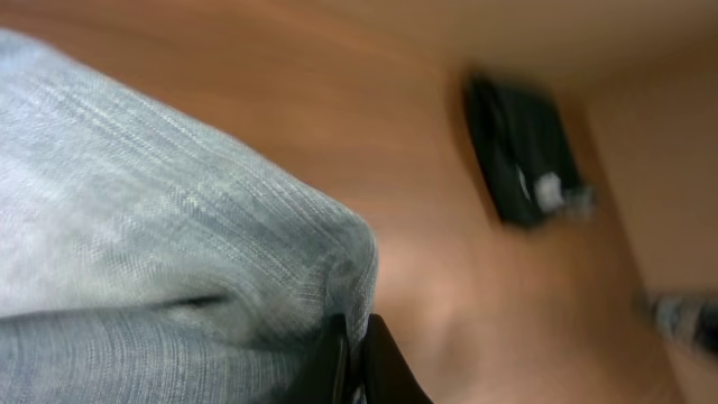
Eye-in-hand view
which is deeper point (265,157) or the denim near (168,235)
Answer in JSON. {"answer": "point (265,157)"}
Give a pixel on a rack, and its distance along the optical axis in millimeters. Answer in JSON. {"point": null, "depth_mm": null}
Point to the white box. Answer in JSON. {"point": null}
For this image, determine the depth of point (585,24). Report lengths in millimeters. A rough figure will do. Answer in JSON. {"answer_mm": 559}
